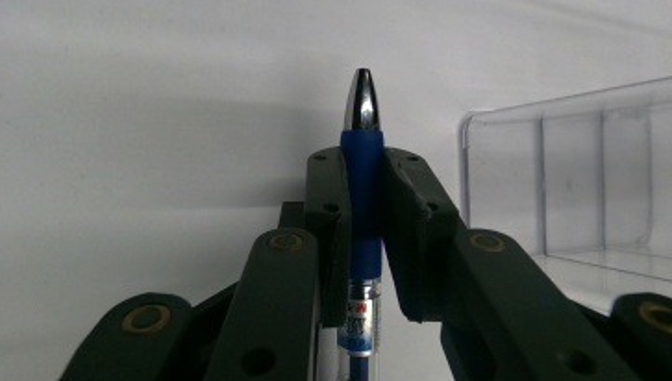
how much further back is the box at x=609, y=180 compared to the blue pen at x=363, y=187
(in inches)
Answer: 3.6
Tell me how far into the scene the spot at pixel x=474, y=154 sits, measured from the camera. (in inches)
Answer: 6.0
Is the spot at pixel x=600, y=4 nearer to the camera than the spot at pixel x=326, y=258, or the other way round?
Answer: spot at pixel x=326, y=258
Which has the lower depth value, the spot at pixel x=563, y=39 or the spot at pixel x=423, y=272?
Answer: spot at pixel x=423, y=272
